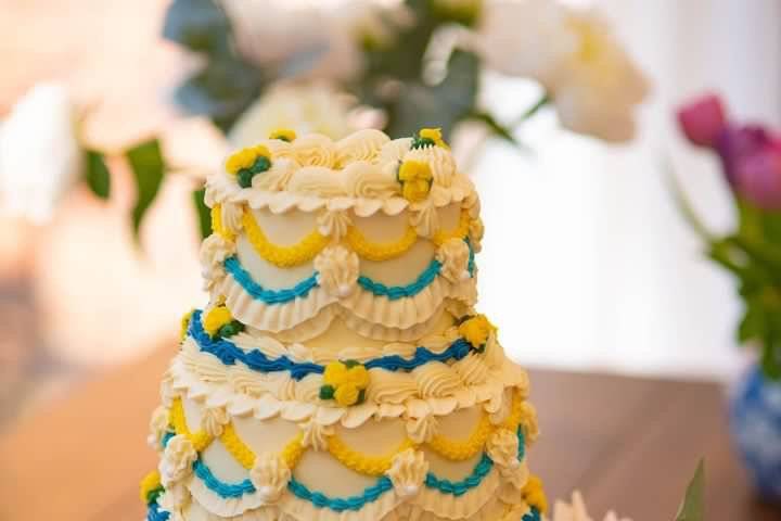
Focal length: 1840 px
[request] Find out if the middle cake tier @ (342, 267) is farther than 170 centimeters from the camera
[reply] no
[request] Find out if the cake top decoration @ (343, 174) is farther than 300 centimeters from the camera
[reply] no
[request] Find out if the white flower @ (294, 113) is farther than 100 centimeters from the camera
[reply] yes
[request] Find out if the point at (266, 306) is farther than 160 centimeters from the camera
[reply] no
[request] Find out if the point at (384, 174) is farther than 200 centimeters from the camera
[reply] no
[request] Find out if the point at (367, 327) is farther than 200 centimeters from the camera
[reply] no
